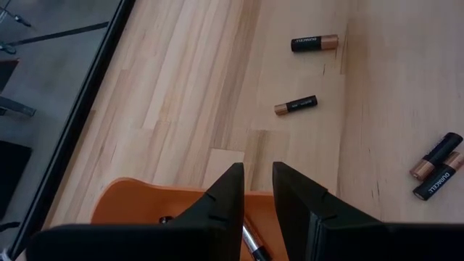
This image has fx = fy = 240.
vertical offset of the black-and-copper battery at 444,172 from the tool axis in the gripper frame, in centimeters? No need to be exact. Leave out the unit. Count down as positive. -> 3
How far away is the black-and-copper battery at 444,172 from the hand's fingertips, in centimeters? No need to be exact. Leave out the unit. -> 16
